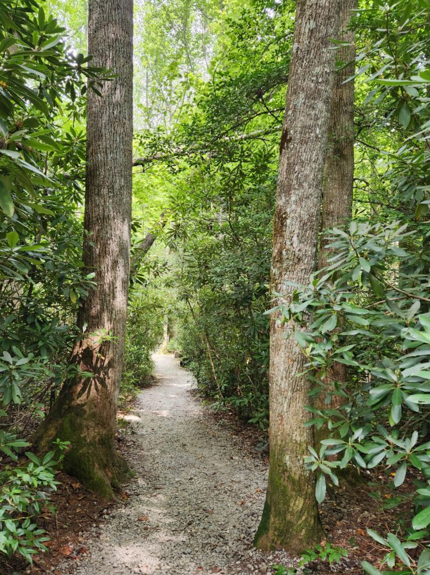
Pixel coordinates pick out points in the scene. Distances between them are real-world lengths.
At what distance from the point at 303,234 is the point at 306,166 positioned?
1.61 ft

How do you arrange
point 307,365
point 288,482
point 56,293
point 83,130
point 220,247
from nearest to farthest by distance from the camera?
point 307,365 → point 288,482 → point 56,293 → point 83,130 → point 220,247

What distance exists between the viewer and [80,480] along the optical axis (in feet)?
10.1

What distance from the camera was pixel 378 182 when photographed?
14.4ft

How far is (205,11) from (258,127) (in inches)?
337

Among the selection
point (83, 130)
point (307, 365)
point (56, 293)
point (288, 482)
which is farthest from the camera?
point (83, 130)

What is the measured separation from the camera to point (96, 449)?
3156mm

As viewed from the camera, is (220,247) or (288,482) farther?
(220,247)

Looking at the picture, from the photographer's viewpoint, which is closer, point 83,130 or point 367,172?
point 83,130

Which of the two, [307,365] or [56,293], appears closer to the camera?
[307,365]

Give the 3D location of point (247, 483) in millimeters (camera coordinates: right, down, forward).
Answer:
(365, 2206, 3840)

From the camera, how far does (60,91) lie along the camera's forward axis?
2.65 meters

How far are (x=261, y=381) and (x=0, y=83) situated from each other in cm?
482

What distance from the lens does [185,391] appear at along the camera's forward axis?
9.03 metres

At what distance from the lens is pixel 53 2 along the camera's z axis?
19.4 feet

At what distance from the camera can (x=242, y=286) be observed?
4854mm

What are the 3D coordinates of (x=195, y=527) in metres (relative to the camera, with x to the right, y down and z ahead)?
(-0.18, 2.13, 3.03)

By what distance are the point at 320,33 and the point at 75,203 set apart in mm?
2847

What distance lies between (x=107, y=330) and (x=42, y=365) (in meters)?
0.74

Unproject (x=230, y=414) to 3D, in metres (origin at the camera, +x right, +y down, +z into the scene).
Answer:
(0.28, 2.37, 6.35)

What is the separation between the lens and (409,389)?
4.62 ft

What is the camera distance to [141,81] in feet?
55.8

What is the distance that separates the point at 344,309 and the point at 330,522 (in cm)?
207
